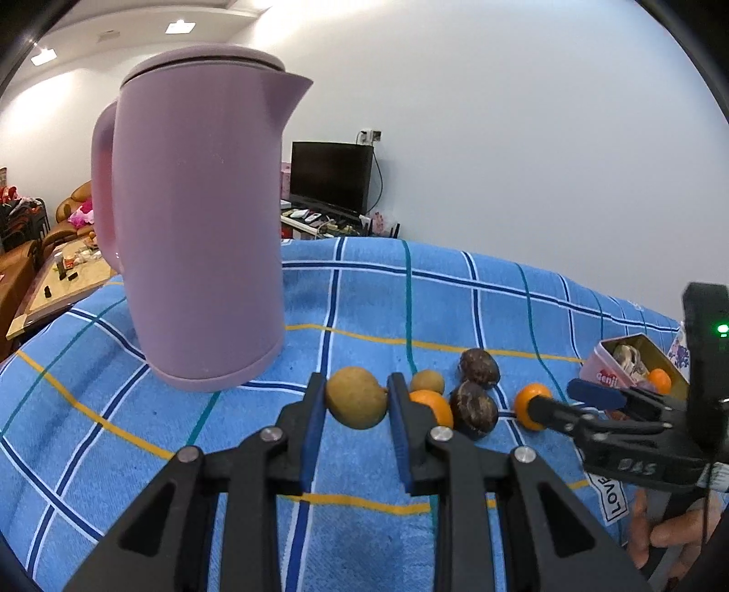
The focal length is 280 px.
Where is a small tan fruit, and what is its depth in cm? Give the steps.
Pixel: (355, 395)
Edge pixels: (334, 417), (376, 380)
Size in pixels = √((376 - 334)² + (417 - 380)²) = 56 px
Physical size ≈ 2.3 cm
Depth = focal length · physical size / size in pixels = 280 · 2.3 / 56 = 11.5 cm
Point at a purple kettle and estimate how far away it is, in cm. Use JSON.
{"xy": [186, 150], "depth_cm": 10.6}
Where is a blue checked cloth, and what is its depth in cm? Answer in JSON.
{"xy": [360, 298], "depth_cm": 28.5}
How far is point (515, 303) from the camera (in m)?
0.30
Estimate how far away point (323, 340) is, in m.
0.25
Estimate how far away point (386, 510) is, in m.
0.13
